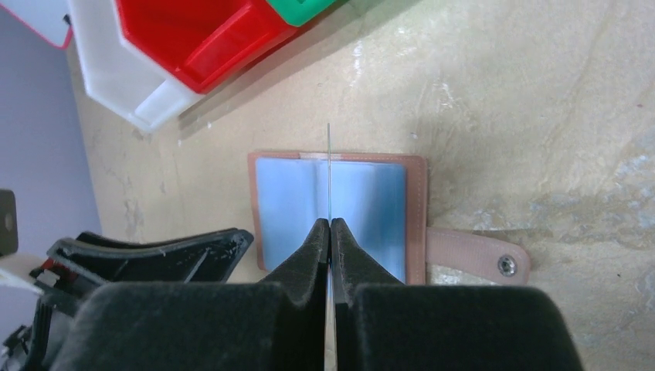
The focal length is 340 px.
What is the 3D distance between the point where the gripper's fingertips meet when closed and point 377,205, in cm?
6.4

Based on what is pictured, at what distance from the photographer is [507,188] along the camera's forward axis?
0.161 metres

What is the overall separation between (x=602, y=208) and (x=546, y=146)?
3.4 centimetres

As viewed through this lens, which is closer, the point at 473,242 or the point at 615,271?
the point at 615,271

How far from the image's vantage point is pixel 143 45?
0.243m

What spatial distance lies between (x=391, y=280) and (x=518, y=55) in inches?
5.09

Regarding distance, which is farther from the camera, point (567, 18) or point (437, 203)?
point (437, 203)

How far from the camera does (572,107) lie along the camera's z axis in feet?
0.459

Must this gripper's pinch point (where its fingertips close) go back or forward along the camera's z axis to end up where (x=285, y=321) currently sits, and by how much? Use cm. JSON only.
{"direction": "back", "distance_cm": 11.2}

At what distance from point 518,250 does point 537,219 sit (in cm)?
1.8

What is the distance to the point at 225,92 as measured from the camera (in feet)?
1.002

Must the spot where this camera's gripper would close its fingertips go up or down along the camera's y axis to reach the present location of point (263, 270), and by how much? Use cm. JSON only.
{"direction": "down", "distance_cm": 5.8}

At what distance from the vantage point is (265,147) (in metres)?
0.279

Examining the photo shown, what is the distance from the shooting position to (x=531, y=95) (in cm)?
14.9

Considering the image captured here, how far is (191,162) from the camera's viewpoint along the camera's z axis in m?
0.368

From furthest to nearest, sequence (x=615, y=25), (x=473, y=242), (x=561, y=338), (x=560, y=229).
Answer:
(x=473, y=242) > (x=560, y=229) > (x=615, y=25) > (x=561, y=338)

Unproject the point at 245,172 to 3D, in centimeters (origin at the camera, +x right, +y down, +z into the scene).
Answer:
(-8.0, -1.7, 30.4)

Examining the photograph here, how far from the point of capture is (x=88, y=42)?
319 millimetres

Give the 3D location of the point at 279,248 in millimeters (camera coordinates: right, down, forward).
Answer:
(-45, 48, 279)

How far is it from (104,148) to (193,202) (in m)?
0.312

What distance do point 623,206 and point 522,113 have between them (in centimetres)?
5.5

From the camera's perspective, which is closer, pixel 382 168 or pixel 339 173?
pixel 382 168

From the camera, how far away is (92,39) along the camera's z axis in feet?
1.053

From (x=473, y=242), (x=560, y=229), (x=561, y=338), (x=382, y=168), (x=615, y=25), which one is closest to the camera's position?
(x=561, y=338)

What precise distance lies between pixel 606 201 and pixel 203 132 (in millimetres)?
326

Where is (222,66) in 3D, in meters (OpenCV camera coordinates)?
(-0.081, -0.090, 0.242)

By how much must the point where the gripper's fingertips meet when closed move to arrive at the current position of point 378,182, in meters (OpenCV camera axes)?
(0.028, -0.021, 0.054)
